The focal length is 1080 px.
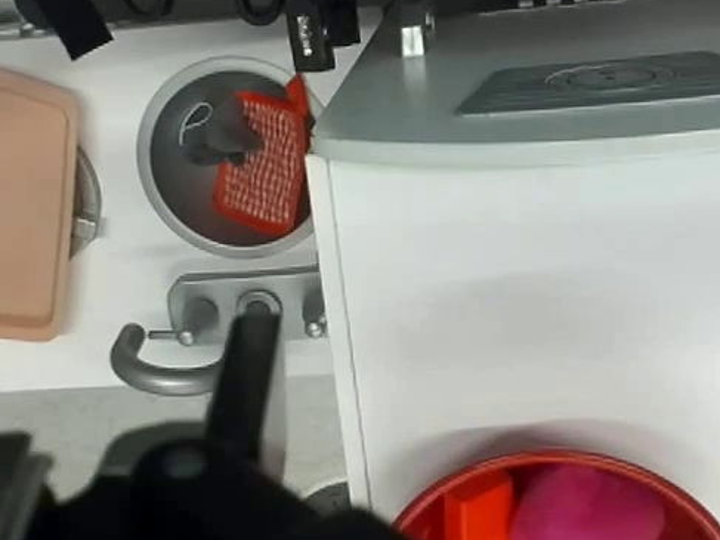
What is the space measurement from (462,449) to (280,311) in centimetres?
40.4

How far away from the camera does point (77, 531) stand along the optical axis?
114 millimetres

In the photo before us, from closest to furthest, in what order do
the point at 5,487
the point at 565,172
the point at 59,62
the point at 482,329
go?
1. the point at 5,487
2. the point at 565,172
3. the point at 482,329
4. the point at 59,62

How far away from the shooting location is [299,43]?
0.519 m

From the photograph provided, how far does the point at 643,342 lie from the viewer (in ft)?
1.529

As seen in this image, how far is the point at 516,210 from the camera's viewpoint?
0.453 m

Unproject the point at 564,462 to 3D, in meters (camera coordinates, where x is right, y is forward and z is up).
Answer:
(0.084, 0.445, -0.079)

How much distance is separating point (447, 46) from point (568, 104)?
0.523 feet

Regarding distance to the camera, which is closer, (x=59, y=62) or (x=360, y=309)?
(x=360, y=309)

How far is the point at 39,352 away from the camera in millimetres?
937

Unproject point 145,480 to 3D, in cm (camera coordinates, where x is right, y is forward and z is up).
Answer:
(-2.2, 11.3, -2.2)

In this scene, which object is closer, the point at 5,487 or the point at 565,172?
the point at 5,487

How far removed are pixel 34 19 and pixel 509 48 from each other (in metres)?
0.252

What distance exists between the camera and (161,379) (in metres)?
0.762

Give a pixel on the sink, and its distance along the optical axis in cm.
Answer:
[169,188], 88.1 cm

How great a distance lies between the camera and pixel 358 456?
504mm

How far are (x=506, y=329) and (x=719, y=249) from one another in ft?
0.313

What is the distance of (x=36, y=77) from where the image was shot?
83.6cm
